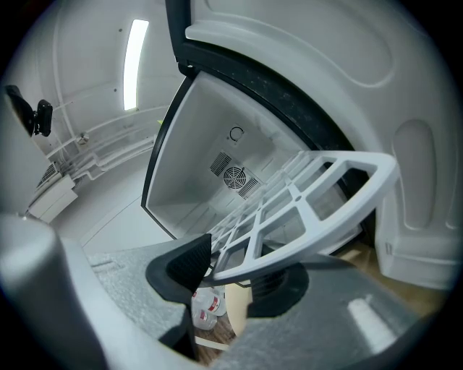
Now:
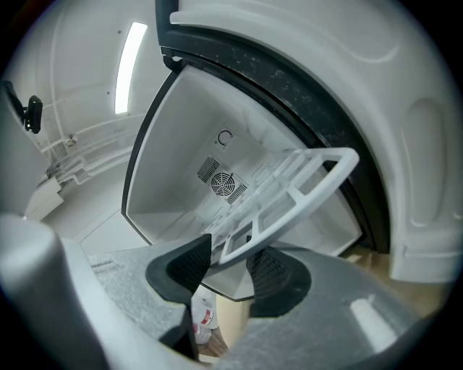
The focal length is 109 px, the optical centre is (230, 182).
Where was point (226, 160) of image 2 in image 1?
[238, 154]
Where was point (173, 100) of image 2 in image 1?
[189, 105]
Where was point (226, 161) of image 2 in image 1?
[238, 156]
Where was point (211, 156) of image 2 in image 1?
[223, 151]
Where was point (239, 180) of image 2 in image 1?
[249, 174]
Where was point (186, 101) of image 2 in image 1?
[201, 104]
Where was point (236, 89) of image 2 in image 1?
[249, 97]
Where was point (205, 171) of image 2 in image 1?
[217, 165]
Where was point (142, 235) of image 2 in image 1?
[161, 224]
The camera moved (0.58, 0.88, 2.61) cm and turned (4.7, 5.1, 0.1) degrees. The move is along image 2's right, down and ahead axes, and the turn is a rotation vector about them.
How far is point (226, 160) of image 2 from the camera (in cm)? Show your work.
Match in image 1: (238, 154)
Lens distortion: small
Corrected for the turn = (238, 154) rotated by (-4.7, -5.1, -0.1) degrees = (228, 163)
Parallax in y = 163 - 160 = 3 px, too small to triangulate
Depth by eye ≈ 34.6 cm
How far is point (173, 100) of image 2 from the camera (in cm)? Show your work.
Match in image 1: (189, 105)
Lens distortion: too large to triangulate
Depth by eye ≈ 13.9 cm
